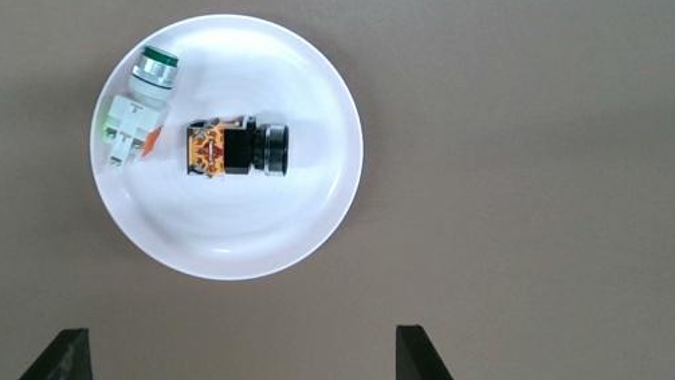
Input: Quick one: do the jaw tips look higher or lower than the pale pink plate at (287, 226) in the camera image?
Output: lower
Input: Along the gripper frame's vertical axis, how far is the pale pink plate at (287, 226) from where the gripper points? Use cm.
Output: down by 2 cm
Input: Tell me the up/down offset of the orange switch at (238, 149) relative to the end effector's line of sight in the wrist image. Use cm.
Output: up by 4 cm
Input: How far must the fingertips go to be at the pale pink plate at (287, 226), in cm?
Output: approx. 22 cm
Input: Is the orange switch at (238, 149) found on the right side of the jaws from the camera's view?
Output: no
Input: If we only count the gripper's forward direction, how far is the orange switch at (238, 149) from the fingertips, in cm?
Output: approx. 18 cm
